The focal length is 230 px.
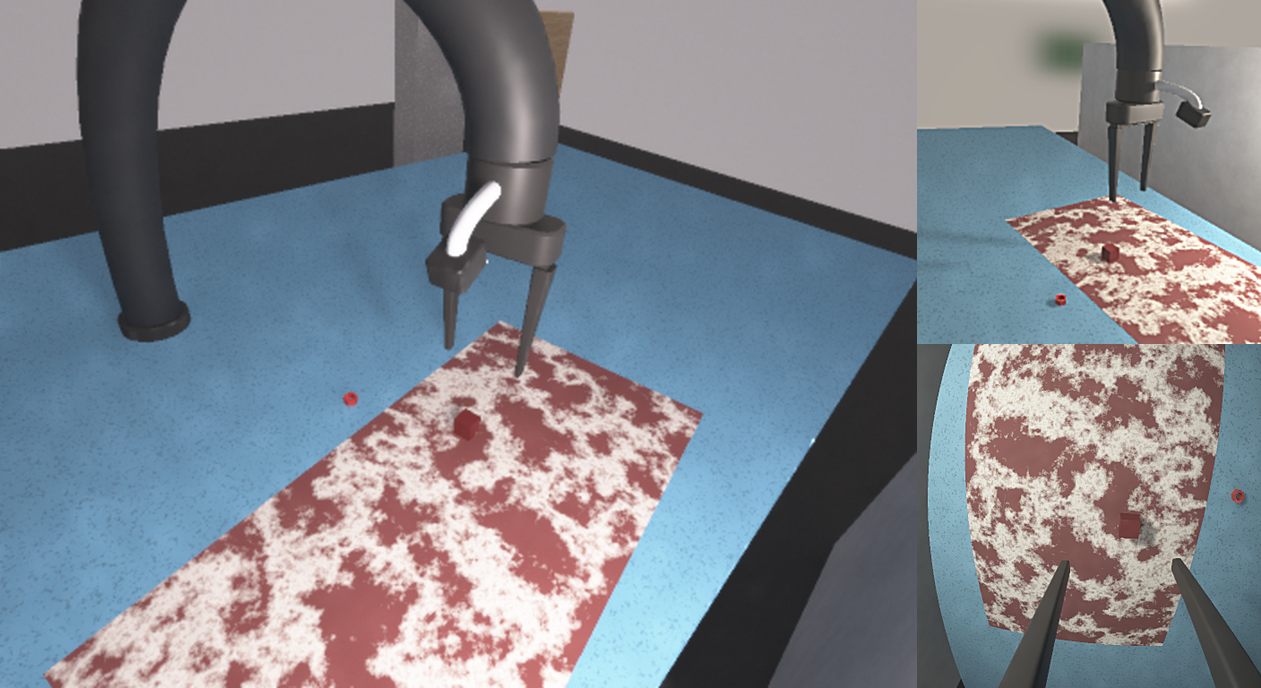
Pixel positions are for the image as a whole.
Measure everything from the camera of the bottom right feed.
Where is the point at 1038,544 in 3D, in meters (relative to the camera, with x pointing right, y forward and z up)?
(-0.069, 0.306, -0.039)

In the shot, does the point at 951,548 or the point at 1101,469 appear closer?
the point at 1101,469

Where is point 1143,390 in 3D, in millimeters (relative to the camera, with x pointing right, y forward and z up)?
(60, 231, 144)

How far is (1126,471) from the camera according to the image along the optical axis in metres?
0.26

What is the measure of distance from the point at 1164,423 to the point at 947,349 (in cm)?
57.4

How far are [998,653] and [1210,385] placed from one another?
0.59m

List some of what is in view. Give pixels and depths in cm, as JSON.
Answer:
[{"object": "nut", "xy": [1241, 496], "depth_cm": 25.6}, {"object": "block", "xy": [1128, 526], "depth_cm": 26.2}]

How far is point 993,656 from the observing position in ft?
1.35

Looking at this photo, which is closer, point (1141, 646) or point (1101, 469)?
point (1101, 469)

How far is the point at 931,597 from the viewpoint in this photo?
639 millimetres

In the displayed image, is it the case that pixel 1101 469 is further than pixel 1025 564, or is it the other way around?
pixel 1025 564

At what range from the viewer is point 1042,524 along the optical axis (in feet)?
0.97

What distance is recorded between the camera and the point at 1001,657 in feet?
1.35

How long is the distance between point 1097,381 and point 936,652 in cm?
102.5

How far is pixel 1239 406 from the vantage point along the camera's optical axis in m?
0.22

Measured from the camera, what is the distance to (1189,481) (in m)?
0.26

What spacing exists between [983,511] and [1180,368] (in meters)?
0.31

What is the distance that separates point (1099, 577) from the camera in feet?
1.03
